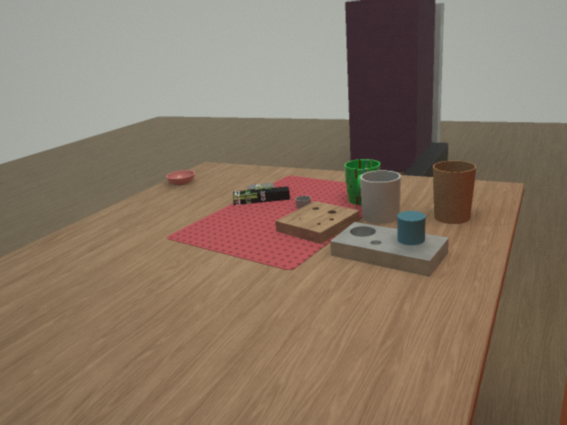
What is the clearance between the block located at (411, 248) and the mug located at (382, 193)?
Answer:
6.7 cm
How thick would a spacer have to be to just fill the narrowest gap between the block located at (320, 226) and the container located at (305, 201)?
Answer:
2.3 cm
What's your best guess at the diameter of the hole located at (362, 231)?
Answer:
4.8 cm
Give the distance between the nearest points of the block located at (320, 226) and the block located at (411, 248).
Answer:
3.1 cm
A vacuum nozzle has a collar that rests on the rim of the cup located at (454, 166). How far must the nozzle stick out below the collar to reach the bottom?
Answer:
10.1 cm
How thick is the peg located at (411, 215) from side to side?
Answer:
4.8 cm
